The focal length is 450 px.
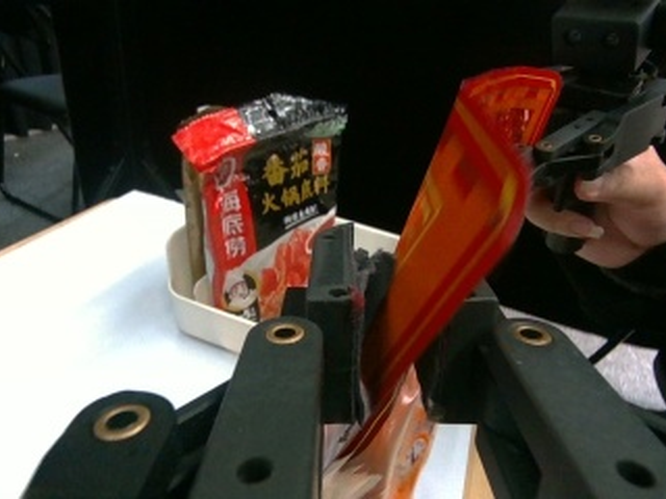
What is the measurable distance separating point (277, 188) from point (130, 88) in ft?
3.542

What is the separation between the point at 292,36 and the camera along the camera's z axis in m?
0.920

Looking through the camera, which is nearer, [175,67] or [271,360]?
[271,360]

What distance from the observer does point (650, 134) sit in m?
0.225

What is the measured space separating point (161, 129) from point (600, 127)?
1.265 m

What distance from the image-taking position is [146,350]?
0.399 meters

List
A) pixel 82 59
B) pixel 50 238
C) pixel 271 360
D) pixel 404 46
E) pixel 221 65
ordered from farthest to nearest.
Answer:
pixel 82 59 → pixel 221 65 → pixel 404 46 → pixel 50 238 → pixel 271 360

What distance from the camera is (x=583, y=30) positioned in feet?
0.754

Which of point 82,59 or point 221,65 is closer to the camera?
point 221,65

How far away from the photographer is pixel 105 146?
55.69 inches

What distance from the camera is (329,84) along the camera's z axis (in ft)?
2.960

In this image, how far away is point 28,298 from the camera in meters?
0.433

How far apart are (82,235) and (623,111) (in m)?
0.541

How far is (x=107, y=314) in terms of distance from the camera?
0.428m

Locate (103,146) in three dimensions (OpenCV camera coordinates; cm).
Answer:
(-71.6, -32.1, 141.0)

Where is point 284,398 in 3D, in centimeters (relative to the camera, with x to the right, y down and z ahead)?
(-0.6, 1.9, 5.8)

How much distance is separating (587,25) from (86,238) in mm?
527

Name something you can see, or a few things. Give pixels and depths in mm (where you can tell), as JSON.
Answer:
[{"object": "bag", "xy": [460, 208]}, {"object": "white tray", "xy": [211, 317], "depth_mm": 385}]
